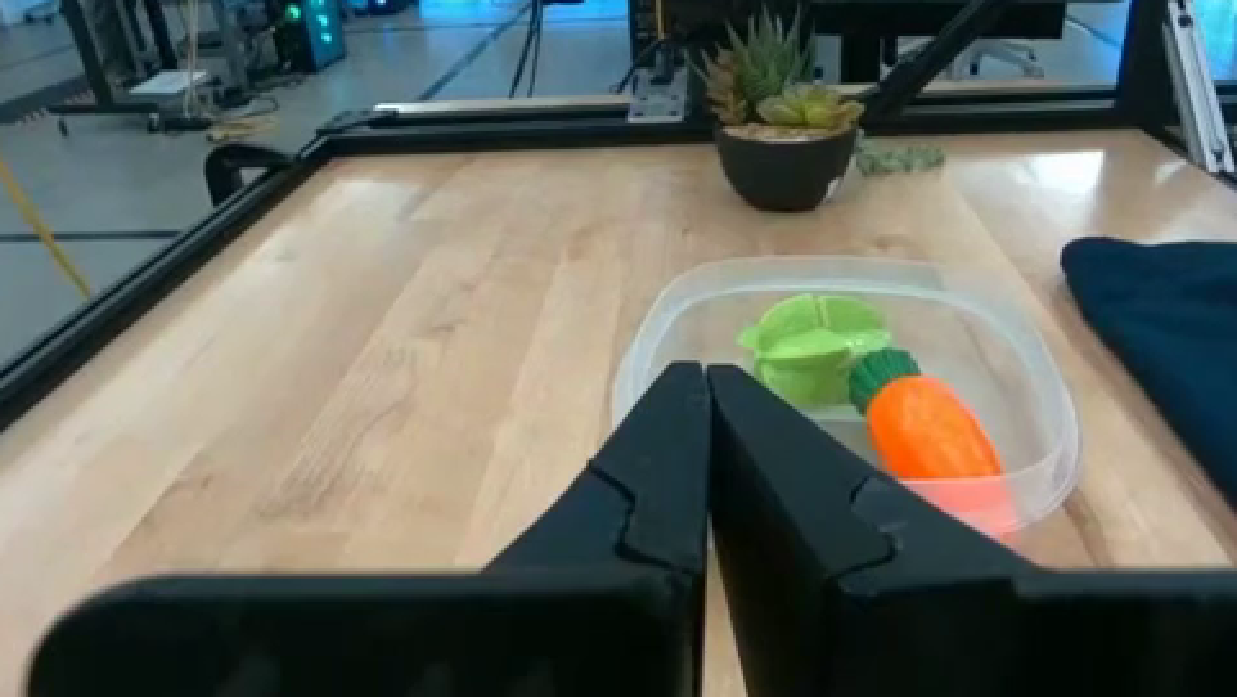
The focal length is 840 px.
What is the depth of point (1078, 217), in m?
0.557
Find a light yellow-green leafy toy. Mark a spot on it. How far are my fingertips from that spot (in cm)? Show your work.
Where the fingertips would meet: at (713, 408), depth ≈ 11.0 cm
Light yellow-green leafy toy: at (816, 333), depth ≈ 36.3 cm
Ahead = object depth - fingertip depth = 36.3 - 11.0 = 25.3 cm
Right of the fingertips ≈ 6.8 cm
Down from the fingertips ≈ 1.1 cm
Distance = √(ahead² + right² + down²) = √(25.3² + 6.8² + 1.1²) = 26.2 cm
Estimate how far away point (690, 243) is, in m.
0.560
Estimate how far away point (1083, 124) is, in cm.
71.8
